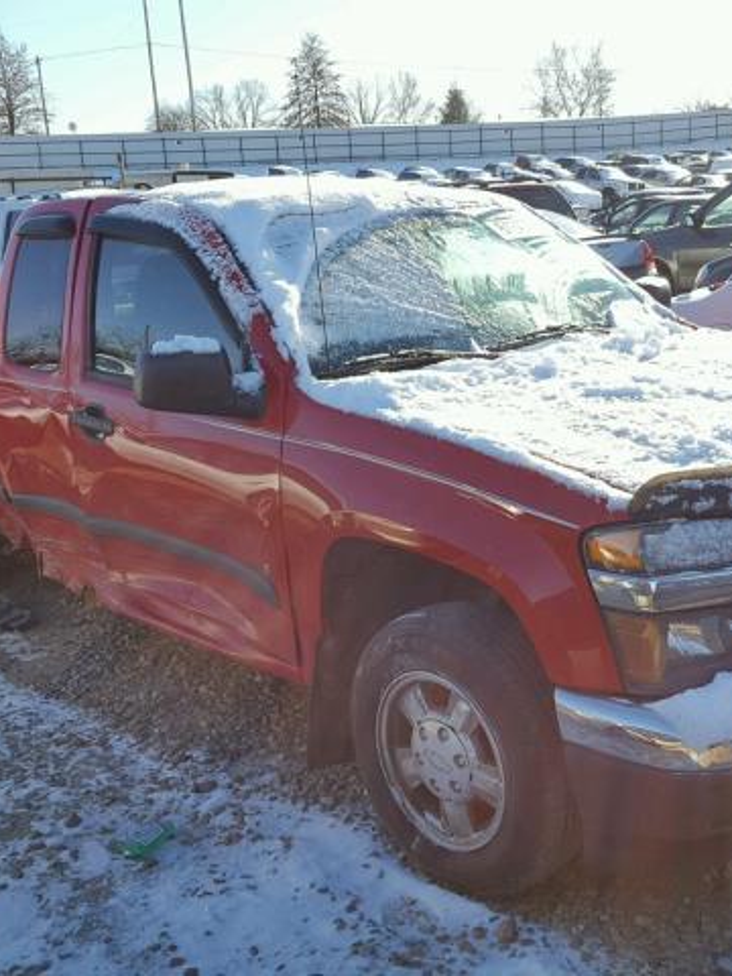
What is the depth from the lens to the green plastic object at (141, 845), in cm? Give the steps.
Opposite edges: (114, 852), (175, 833)
Real size across the view: about 17.7 cm
Apparent size = sqrt((175 - 114)^2 + (852 - 833)^2) = 64 px
Focal length: about 1200 px
Distance = focal length * real size / apparent size = 1200 * 17.7 / 64 = 331.9 cm
